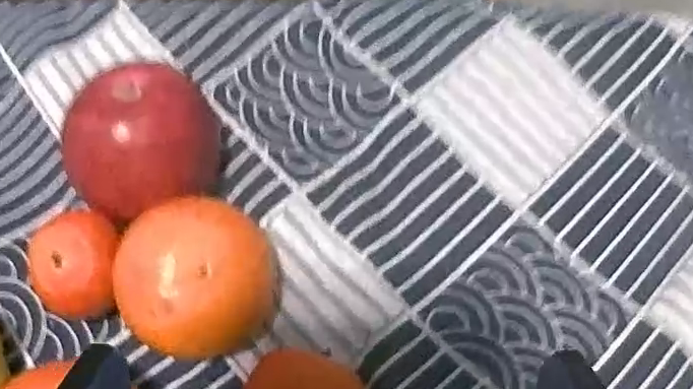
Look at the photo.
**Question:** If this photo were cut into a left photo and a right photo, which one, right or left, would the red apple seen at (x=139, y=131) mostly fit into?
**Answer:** left

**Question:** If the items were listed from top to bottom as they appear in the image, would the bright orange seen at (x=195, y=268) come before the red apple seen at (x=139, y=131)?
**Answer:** no

